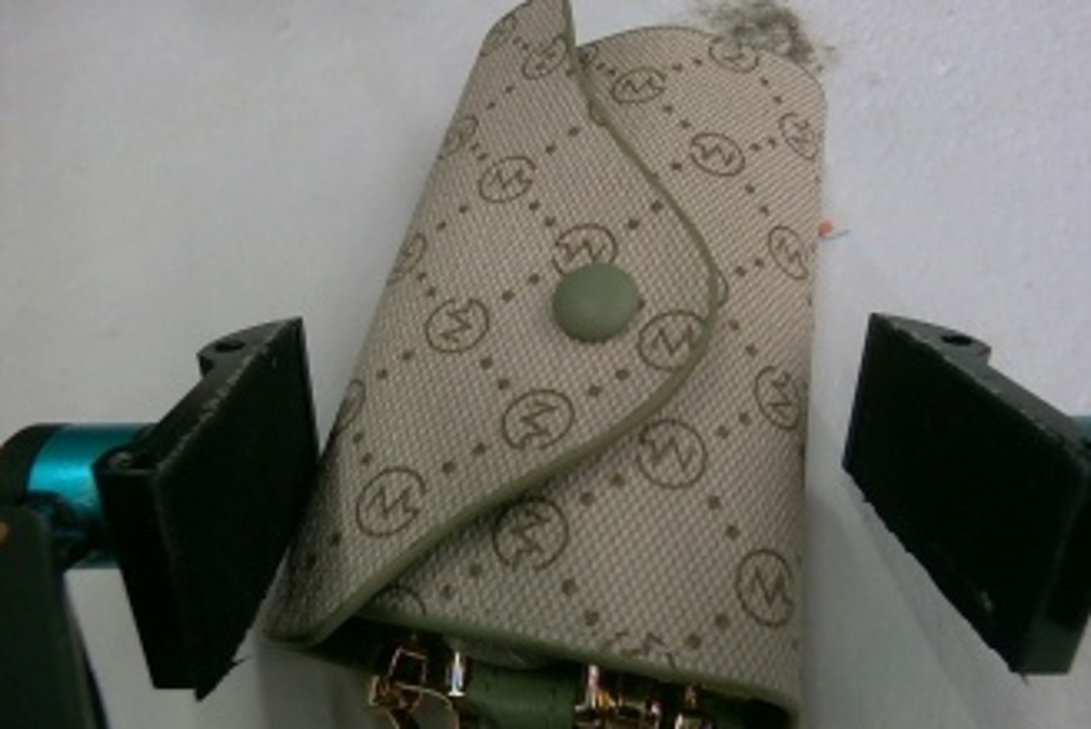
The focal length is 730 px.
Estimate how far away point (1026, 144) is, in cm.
13.6
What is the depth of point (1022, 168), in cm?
13.3
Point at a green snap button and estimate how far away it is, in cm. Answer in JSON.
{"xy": [597, 304], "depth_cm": 8.6}
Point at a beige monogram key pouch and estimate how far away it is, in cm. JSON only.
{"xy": [557, 514], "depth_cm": 8.0}
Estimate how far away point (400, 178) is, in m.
0.14
